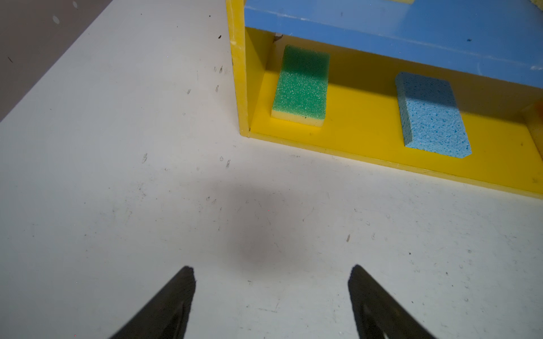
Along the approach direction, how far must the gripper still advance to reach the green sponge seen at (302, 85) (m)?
~0.206 metres.
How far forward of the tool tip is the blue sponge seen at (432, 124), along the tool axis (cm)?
~18.3 centimetres.
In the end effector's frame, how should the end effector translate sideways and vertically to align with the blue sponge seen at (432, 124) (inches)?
Right: 8.4 inches / up: 0.8 inches.
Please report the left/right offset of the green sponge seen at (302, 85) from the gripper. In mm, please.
Right: 42 millimetres.
